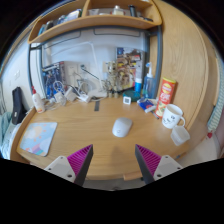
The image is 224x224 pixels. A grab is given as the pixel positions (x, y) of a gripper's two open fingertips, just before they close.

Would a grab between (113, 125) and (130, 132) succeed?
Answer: Yes

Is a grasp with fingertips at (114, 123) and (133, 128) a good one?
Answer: Yes

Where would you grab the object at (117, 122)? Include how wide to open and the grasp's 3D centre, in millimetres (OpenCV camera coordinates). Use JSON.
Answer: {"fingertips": [[113, 123], [132, 129]], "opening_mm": 86, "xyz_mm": [46, 65, 368]}

